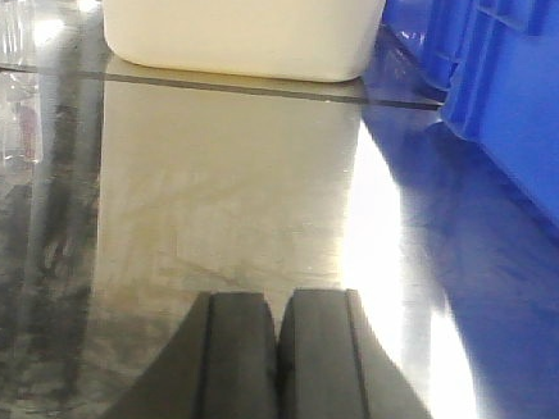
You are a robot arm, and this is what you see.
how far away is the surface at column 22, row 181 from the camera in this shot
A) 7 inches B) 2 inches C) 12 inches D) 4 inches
C
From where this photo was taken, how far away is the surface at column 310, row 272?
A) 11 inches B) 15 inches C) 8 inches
A
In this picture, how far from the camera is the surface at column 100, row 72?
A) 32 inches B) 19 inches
B
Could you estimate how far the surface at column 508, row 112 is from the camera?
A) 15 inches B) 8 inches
A
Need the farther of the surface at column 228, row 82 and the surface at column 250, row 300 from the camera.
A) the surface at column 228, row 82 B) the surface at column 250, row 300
A
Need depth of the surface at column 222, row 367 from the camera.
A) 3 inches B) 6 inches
A
